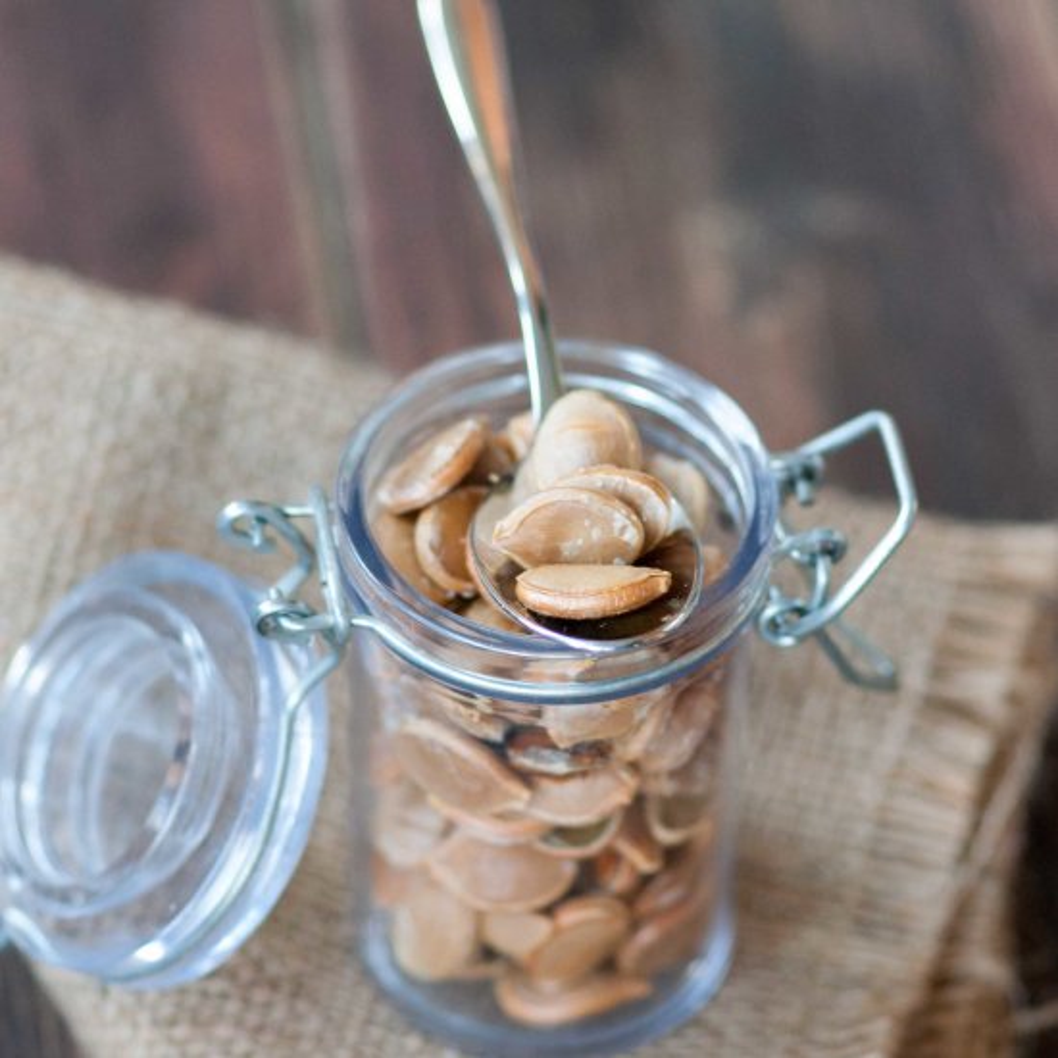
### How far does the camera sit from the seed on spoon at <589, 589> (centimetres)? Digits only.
29

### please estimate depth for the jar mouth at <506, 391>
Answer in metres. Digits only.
0.34

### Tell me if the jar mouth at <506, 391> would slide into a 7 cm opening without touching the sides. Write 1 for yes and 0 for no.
1

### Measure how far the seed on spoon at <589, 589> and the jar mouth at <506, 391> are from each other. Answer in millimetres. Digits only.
58

